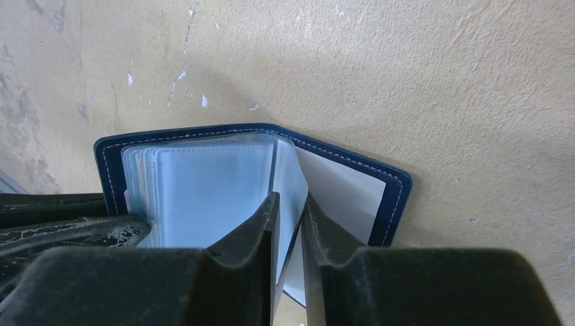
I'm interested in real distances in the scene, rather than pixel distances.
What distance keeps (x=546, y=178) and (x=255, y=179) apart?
0.121 m

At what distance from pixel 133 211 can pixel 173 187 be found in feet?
0.077

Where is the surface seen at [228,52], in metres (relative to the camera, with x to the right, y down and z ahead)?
(-0.034, -0.061, 0.155)

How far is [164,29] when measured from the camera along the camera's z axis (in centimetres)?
17.3

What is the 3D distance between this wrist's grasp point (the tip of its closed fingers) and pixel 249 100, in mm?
57

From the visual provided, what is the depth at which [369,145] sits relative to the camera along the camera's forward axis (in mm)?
134

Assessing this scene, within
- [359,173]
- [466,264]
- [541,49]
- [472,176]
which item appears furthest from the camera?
[359,173]

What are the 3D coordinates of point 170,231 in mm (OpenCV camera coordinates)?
(-62, 32, 148)

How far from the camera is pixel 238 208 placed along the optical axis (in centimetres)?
15.8

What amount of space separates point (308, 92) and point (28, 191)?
1.538ft

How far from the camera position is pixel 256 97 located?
0.157 metres

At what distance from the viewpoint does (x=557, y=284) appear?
0.115 meters

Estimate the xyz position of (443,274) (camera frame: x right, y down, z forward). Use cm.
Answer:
(1.7, 1.2, 3.2)

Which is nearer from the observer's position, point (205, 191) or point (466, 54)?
point (466, 54)

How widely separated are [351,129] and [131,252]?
0.377ft

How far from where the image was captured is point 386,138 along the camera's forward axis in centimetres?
12.9

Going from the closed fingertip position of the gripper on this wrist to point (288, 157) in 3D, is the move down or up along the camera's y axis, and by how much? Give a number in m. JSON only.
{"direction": "up", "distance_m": 0.021}

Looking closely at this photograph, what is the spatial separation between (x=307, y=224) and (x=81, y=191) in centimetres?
32.0

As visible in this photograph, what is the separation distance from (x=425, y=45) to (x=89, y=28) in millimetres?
226

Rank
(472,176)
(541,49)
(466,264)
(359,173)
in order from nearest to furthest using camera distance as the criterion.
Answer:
(466,264) < (541,49) < (472,176) < (359,173)

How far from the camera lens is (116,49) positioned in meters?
0.201

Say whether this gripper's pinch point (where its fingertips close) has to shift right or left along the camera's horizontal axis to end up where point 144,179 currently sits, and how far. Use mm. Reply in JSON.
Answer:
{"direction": "left", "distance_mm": 66}

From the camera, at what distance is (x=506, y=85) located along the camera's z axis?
3.99 inches

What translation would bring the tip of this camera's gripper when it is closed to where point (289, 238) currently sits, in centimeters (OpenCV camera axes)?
(0.0, 2.3, 0.8)

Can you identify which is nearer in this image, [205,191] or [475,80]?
[475,80]

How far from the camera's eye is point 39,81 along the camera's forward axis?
275mm

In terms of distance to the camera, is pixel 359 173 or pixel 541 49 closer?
pixel 541 49
